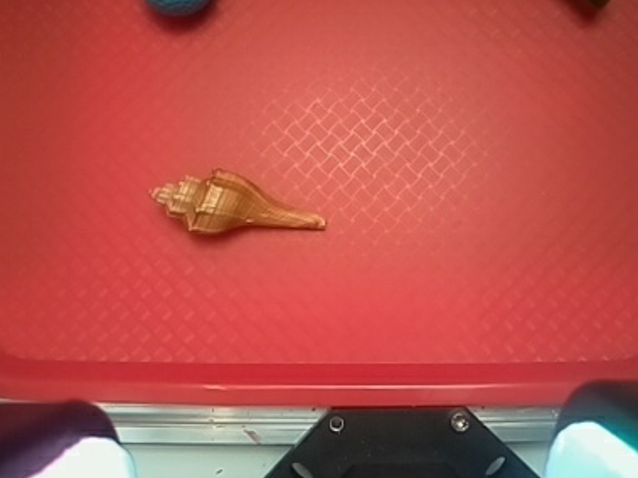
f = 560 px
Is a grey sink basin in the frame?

no

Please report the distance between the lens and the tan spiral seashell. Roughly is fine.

approx. 11in

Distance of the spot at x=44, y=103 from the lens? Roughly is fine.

approx. 12in

